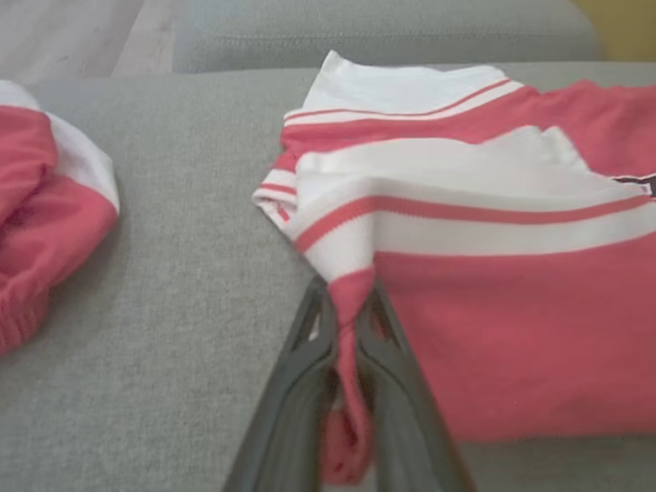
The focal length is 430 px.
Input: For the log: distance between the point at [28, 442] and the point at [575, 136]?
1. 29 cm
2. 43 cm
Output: 1.
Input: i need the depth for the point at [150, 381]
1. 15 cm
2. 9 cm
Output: 1.
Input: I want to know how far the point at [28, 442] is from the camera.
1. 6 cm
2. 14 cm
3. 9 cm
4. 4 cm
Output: 2.
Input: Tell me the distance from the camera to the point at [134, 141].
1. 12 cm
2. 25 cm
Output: 2.
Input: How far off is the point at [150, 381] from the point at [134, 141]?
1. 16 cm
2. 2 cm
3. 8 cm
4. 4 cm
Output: 1.
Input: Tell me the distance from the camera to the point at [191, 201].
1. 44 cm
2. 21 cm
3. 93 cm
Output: 2.
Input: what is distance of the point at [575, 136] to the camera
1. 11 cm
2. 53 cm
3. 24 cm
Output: 3.
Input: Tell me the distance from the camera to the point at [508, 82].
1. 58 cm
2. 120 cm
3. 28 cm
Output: 3.
